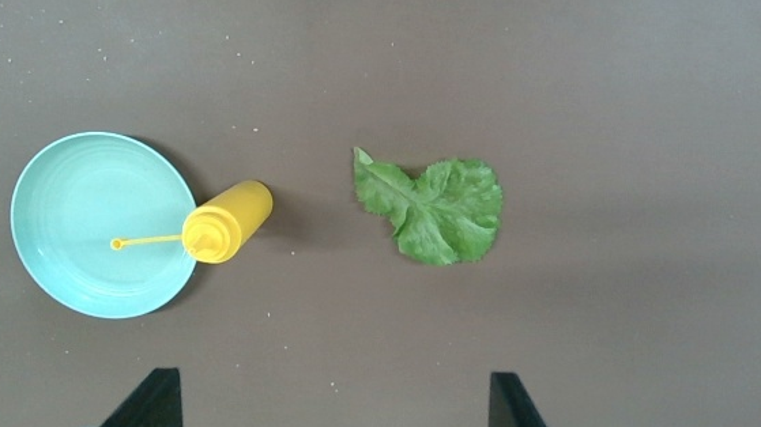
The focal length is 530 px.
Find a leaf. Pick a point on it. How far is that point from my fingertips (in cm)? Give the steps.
Where the fingertips would meet: pixel (340, 384), depth ~ 16.4 cm
Leaf: pixel (443, 211), depth ~ 54.5 cm
Forward = object depth - fingertip depth = 54.5 - 16.4 = 38.1 cm
Right of the fingertips ~ 8.1 cm
Down from the fingertips ~ -4.0 cm
Straight-line distance = sqrt(forward**2 + right**2 + down**2) = sqrt(38.1**2 + 8.1**2 + (-4.0)**2) = 39.2 cm
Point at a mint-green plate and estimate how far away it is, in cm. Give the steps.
Pixel: (97, 186)
Edge pixels: (103, 132), (103, 317)
Span in pixels = 317 - 132 = 185 px
Real span ~ 19.7 cm
Depth = focal length * real span / span in pixels = 530 * 19.7 / 185 = 56.4 cm
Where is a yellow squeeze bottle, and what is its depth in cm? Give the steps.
Pixel: (222, 225)
Edge pixels: (209, 202), (247, 239)
Span in pixels = sqrt((247 - 209)**2 + (239 - 202)**2) = 53 px
Real span ~ 4.3 cm
Depth = focal length * real span / span in pixels = 530 * 4.3 / 53 = 43.0 cm
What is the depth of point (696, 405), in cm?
58.5
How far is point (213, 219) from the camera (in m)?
0.41
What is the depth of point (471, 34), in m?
0.52
